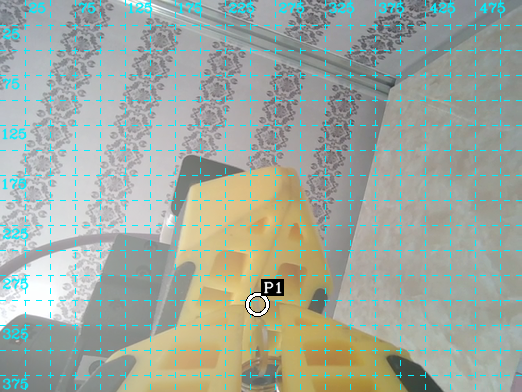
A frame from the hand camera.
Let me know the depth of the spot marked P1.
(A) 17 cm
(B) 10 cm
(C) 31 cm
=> (B)
